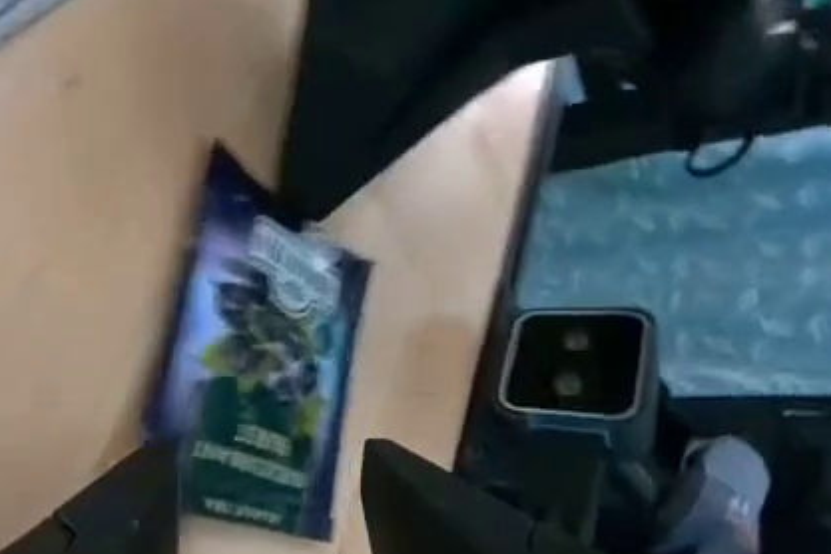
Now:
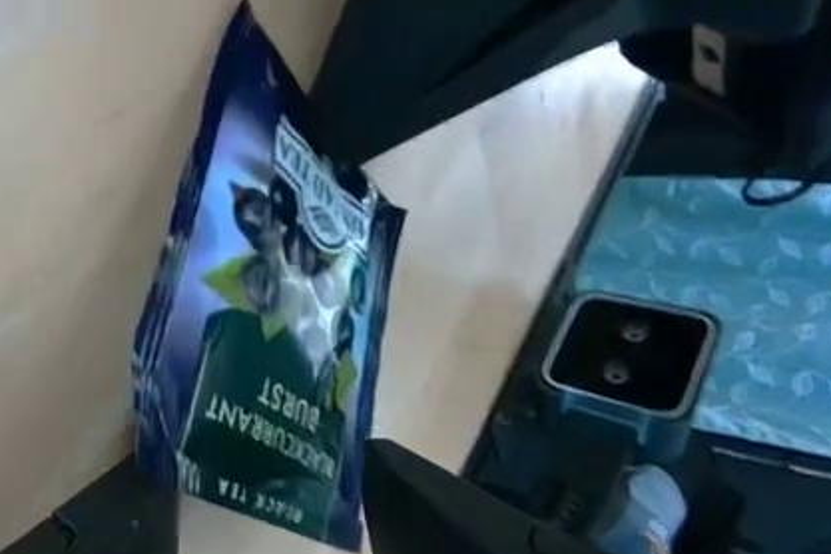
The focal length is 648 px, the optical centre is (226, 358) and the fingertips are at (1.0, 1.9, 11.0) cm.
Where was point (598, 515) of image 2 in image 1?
[584, 519]
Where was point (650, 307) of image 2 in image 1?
[584, 314]
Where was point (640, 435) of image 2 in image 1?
[606, 439]
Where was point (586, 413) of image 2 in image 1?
[552, 429]
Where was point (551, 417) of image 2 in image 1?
[520, 437]
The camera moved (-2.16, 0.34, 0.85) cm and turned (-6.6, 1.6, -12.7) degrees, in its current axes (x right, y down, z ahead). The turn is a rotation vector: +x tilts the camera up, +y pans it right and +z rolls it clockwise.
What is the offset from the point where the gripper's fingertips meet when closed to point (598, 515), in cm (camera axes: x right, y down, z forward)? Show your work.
In image 1: (584, 519)
Lens distortion: small
With the camera's turn undone = (584, 519) rotated by (6.6, -1.6, 12.7) degrees = (517, 510)
Parallax in x = 517 − 598 = -81 px
Pixels from centre = 517 − 226 = 291 px
Depth = (focal length × move right − pixels from centre × move ahead) / parallax = (648 × (-2.16) − 291 × 0.85) / (-81) = (-1399.68 − 247.35) / (-81) = -1647.03 / (-81) = 20.3 cm
Right of the camera ≈ 11.8 cm
Down from the camera ≈ 5.0 cm
From the fingertips = (right, down, depth) − fingertips = (11.8, 5.0, 20.3) − (1.0, 1.9, 11.0) = (10.8, 3.1, 9.3) cm
Between the fingers? no
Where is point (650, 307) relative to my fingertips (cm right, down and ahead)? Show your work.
In image 1: (584, 314)
Lens distortion: small
With the camera's turn undone = (584, 314) rotated by (6.6, -1.6, 12.7) degrees = (572, 318)
Parallax in x = 572 − 650 = -78 px
Pixels from centre = 572 − 226 = 346 px
Depth = (focal length × move right − pixels from centre × move ahead) / parallax = (648 × (-2.16) − 346 × 0.85) / (-78) = (-1399.68 − 294.1) / (-78) = -1693.78 / (-78) = 21.7 cm
Right of the camera ≈ 14.4 cm
Down from the camera ≈ -1.7 cm
From the fingertips = (right, down, depth) − fingertips = (14.4, -1.7, 21.7) − (1.0, 1.9, 11.0) = (13.4, -3.6, 10.7) cm
Between the fingers? no
